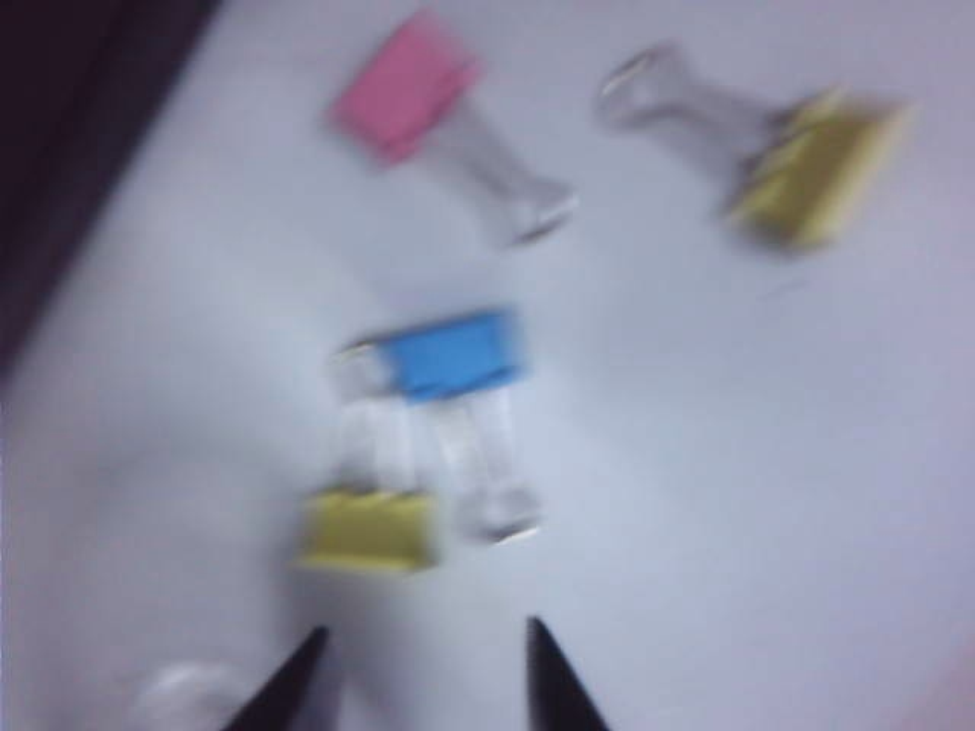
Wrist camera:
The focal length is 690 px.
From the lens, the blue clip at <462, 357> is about 13.9 centimetres away.
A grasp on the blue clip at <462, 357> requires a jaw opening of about 1.6 centimetres.
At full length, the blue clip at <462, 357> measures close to 2.6 centimetres.
